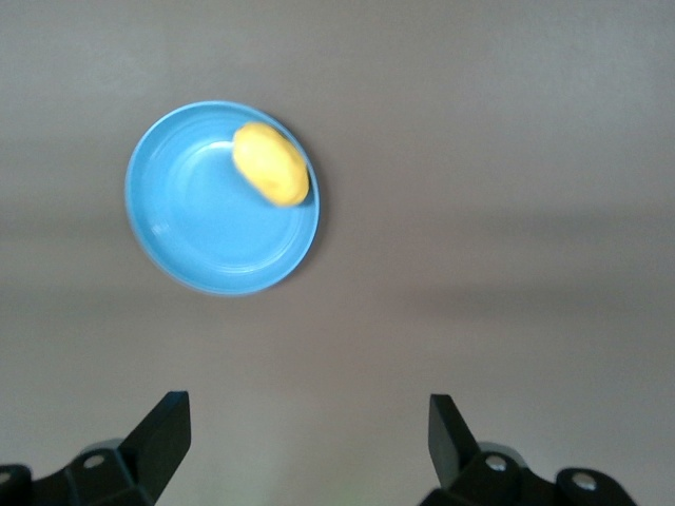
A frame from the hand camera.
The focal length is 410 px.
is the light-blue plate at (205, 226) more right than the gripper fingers No
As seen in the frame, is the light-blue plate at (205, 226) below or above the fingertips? Above
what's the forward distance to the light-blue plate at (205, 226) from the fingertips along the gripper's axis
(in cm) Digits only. 29.3
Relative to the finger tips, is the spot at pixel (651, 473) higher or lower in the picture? Lower
